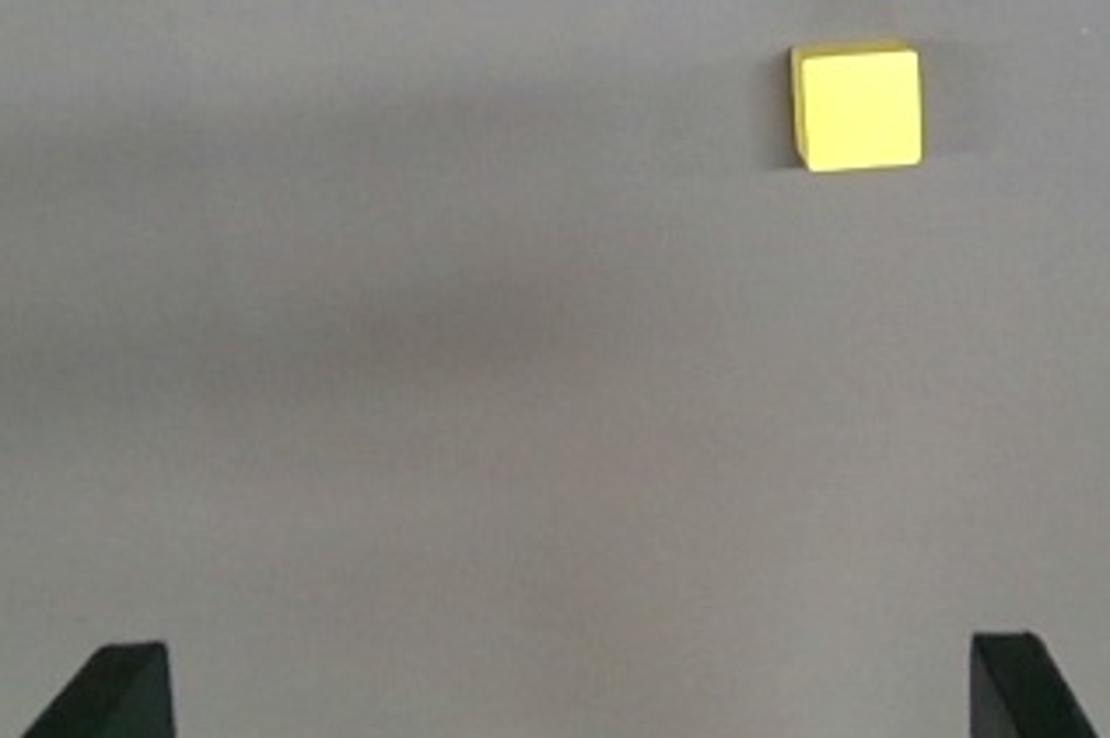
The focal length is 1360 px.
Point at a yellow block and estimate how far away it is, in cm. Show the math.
Location: (852, 92)
Edges: (856, 43), (856, 169)
Size in the image = 169 - 43 = 126 px
Real size ≈ 5.4 cm
Depth = focal length · real size / size in the image = 1360 · 5.4 / 126 = 58.3 cm
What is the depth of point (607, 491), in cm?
66.9
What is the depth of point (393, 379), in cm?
65.7
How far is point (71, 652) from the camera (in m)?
0.690
